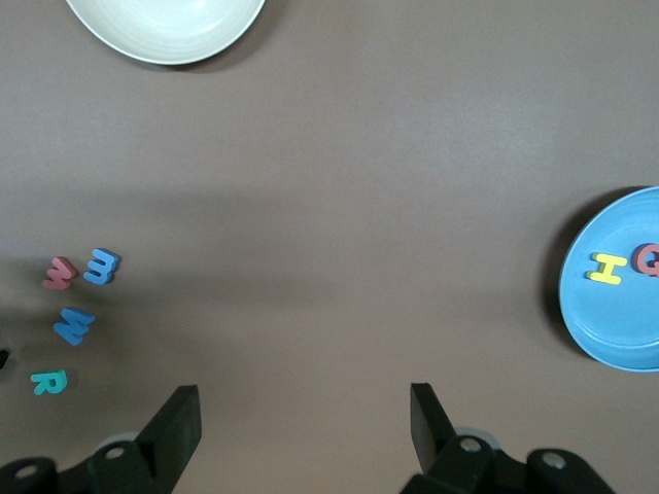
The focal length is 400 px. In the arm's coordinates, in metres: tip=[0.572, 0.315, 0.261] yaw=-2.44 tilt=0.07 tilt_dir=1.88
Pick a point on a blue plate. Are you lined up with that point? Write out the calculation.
Blue plate: pixel (612, 319)
Going straight down, the gripper lands at: (325, 260)
Error right in the image ≈ 0.309 m
Error up in the image ≈ -0.067 m
Image right, in the arm's axes = (cos(yaw), sin(yaw)) = (cos(-2.44), sin(-2.44)) = (-0.764, -0.645)
Image up, in the arm's axes = (-sin(yaw), cos(yaw)) = (0.645, -0.764)
Move = error right × image right + error up × image up = 0.309 × (-0.764, -0.645) + (-0.067) × (0.645, -0.764) = (-0.279, -0.148) m
Target = tip + move = (0.572, 0.315) + (-0.279, -0.148) = (0.293, 0.167) m
Distance to move = √((-0.279)² + (-0.148)²) = 0.316 m
Lined up (within 0.02 m)? 0.316 ≥ 0.02, so no
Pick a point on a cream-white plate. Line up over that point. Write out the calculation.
Cream-white plate: pixel (157, 31)
Going straight down, the gripper lands at: (325, 260)
Error right in the image ≈ -0.157 m
Error up in the image ≈ 0.225 m
Image right, in the arm's axes = (cos(yaw), sin(yaw)) = (cos(-2.44), sin(-2.44)) = (-0.764, -0.645)
Image up, in the arm's axes = (-sin(yaw), cos(yaw)) = (0.645, -0.764)
Move = error right × image right + error up × image up = -0.157 × (-0.764, -0.645) + 0.225 × (0.645, -0.764) = (0.265, -0.071) m
Target = tip + move = (0.572, 0.315) + (0.265, -0.071) = (0.837, 0.244) m
Distance to move = √(0.265² + (-0.071)²) = 0.274 m
Lined up before moving (within 0.02 m)? 0.274 ≥ 0.02, so no
